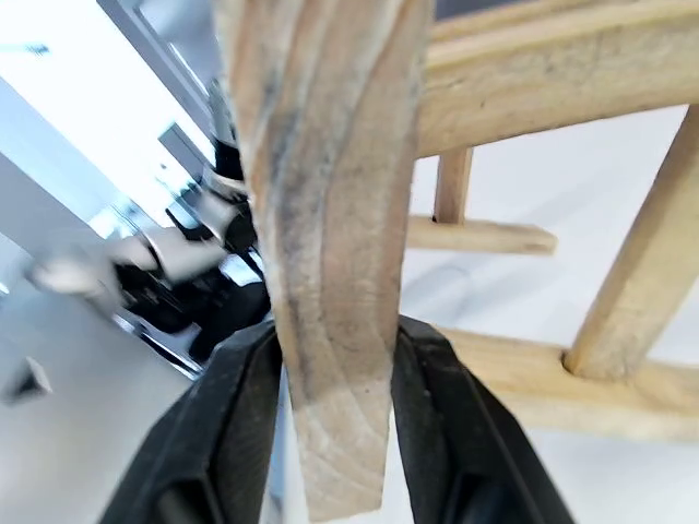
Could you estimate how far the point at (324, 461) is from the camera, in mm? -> Looks like 106 mm.
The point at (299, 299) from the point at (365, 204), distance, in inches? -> Best guess: 1.0 in.
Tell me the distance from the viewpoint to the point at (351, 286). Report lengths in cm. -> About 7.5 cm.
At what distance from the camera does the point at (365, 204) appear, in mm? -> I'd say 68 mm.
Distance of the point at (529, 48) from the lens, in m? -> Roughly 0.067 m.
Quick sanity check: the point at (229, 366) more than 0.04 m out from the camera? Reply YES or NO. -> YES.
